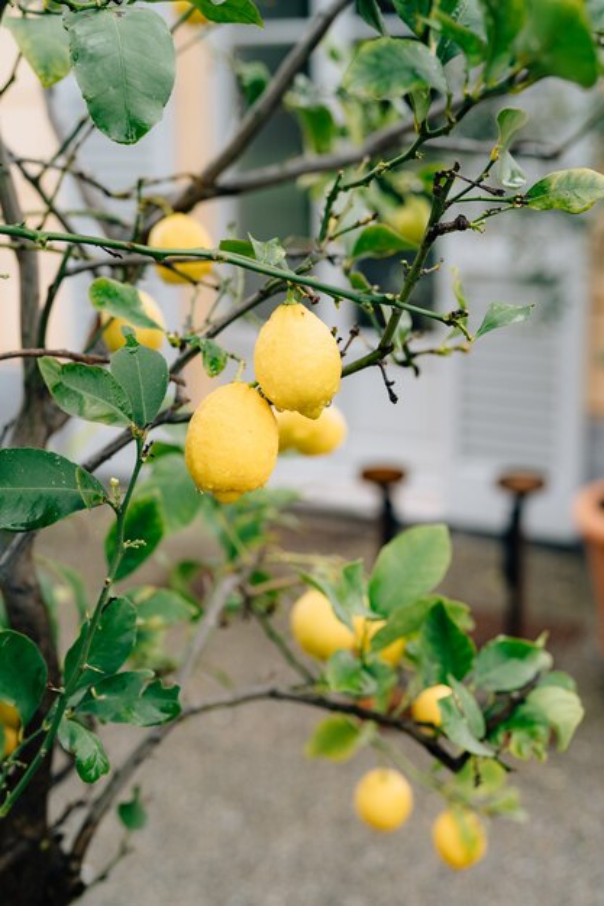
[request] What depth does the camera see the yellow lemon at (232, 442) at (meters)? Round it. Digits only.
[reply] 1.23
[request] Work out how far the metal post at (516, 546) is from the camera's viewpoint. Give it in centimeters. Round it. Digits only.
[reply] 465
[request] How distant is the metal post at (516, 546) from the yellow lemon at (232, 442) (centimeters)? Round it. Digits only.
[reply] 348
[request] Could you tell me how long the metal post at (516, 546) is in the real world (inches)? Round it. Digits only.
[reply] 17
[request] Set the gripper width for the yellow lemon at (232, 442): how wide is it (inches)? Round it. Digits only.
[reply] 3
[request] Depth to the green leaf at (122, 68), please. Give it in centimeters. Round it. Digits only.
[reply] 110
